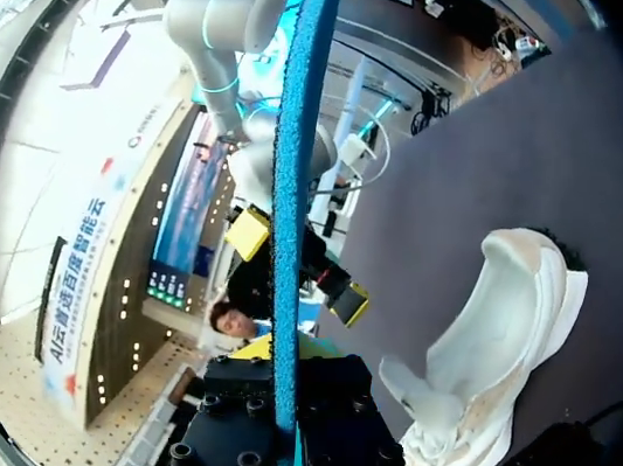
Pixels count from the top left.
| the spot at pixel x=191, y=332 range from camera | 22 ft |
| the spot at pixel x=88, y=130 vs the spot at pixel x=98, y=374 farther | The spot at pixel x=98, y=374 |
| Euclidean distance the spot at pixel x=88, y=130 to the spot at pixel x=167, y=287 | 17 ft |
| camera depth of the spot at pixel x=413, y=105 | 8 ft |
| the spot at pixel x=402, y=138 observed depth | 9 ft |
